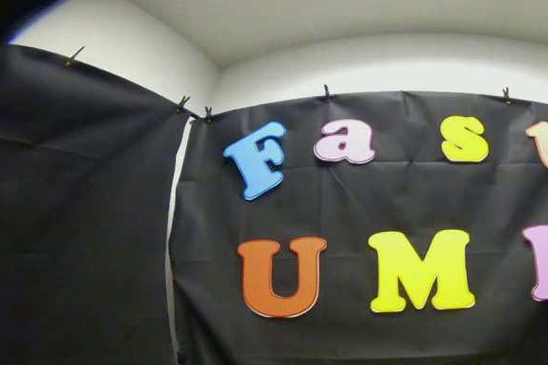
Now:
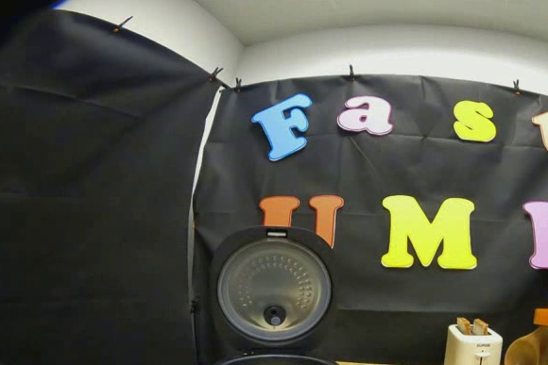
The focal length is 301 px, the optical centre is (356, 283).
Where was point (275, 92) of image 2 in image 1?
[247, 121]
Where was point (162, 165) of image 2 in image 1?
[132, 211]
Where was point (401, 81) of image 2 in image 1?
[381, 99]
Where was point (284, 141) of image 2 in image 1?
[259, 177]
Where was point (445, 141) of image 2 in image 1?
[433, 164]
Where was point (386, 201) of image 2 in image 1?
[373, 239]
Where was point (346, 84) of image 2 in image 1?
[321, 107]
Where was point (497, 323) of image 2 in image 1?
[500, 363]
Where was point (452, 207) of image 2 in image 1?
[444, 241]
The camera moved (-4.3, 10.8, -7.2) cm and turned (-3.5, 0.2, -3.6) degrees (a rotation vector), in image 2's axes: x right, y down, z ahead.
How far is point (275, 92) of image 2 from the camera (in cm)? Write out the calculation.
Same point in image 1: (247, 121)
Lens distortion: too large to triangulate
Estimated depth: about 102.4 cm
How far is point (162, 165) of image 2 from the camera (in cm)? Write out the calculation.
Same point in image 1: (132, 211)
Lens distortion: too large to triangulate
Estimated depth: about 84.5 cm
